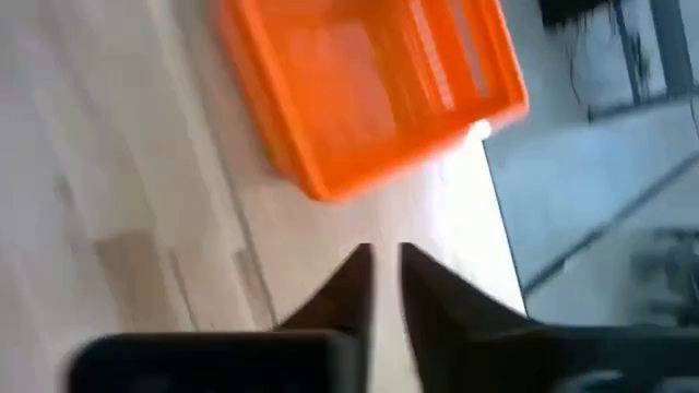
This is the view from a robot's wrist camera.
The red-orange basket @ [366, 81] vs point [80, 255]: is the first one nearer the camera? Yes
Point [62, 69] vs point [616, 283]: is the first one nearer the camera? Yes
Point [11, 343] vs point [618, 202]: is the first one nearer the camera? Yes
